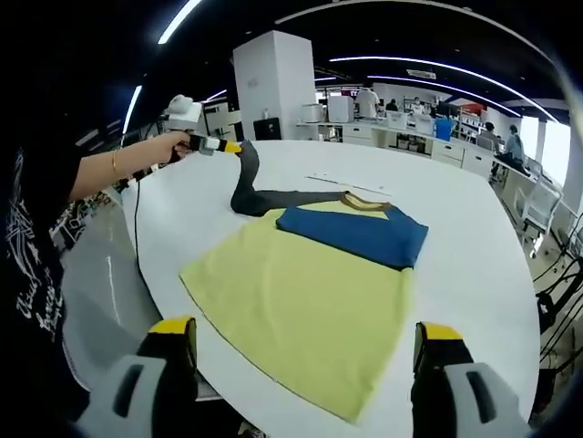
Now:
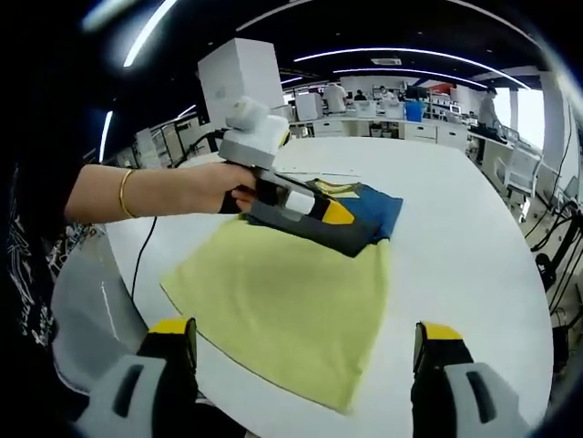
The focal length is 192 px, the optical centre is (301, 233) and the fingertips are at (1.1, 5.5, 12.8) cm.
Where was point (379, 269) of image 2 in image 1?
[400, 297]
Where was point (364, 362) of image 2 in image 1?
[376, 381]
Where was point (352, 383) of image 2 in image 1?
[364, 398]
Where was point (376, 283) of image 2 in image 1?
[396, 309]
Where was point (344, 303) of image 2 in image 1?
[364, 323]
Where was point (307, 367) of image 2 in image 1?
[323, 378]
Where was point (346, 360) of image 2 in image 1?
[359, 377]
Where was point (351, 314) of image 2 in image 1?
[369, 334]
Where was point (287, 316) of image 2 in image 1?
[308, 327]
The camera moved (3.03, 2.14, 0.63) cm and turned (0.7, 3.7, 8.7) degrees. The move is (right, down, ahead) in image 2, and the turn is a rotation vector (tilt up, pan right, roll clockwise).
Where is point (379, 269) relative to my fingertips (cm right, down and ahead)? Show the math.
Match in image 1: (400, 297)
Lens distortion: too large to triangulate
Depth by eye ~ 24.4 cm
Right of the camera ~ 10.6 cm
Down from the camera ~ 5.0 cm
Offset = (right, down, depth) - fingertips = (10.6, 5.0, 24.4) - (1.1, 5.5, 12.8) = (9.5, -0.5, 11.6) cm
If I closed now, would that point be between the fingertips? no
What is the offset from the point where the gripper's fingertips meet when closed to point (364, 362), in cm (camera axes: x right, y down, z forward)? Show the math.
Match in image 1: (376, 381)
Lens distortion: too large to triangulate
Depth by eye ~ 15.2 cm
Right of the camera ~ 6.3 cm
Down from the camera ~ 12.8 cm
Offset = (right, down, depth) - fingertips = (6.3, 12.8, 15.2) - (1.1, 5.5, 12.8) = (5.2, 7.3, 2.4) cm
If I closed now, would that point be between the fingertips? no
